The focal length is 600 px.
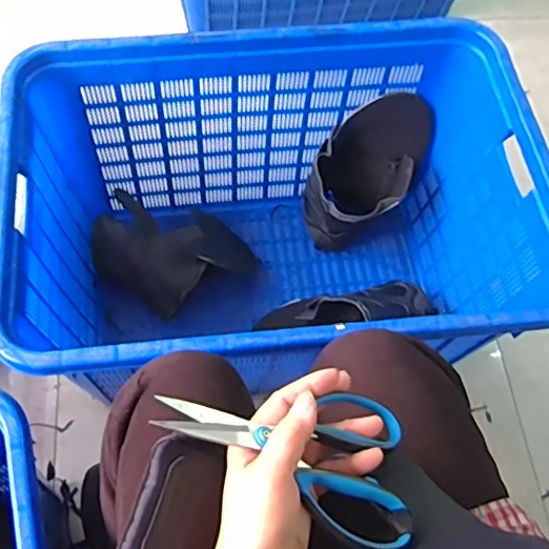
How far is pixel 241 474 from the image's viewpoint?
14.96 inches

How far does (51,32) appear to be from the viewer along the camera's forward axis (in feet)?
4.625

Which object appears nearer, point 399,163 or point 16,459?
point 16,459

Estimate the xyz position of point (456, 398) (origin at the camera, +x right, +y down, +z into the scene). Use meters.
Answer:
(0.184, 0.126, 0.611)

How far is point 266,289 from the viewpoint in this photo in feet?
3.718

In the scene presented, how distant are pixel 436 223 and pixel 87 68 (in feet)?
2.150

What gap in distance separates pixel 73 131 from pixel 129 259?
0.235 meters

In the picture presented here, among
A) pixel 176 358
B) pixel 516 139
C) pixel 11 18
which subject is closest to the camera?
pixel 176 358

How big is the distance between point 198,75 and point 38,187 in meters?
0.306

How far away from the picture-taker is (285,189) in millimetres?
1206

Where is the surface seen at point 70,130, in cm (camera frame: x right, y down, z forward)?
(-34.6, -24.3, 100.6)

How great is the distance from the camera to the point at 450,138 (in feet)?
3.413

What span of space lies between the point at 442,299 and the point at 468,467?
0.564 m

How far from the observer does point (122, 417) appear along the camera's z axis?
0.544m

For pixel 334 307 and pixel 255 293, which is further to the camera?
pixel 255 293

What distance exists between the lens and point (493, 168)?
94.5cm

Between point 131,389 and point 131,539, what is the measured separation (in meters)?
0.211

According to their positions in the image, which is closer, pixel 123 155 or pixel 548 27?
pixel 123 155

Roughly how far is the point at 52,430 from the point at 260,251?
19.91 inches

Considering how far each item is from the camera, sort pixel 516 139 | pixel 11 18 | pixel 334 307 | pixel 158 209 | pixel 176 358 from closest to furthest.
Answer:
pixel 176 358 → pixel 516 139 → pixel 334 307 → pixel 158 209 → pixel 11 18

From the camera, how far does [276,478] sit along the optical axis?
36.9cm

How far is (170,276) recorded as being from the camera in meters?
1.001

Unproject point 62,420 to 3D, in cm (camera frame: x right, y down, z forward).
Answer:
(-36.6, 25.2, 99.8)
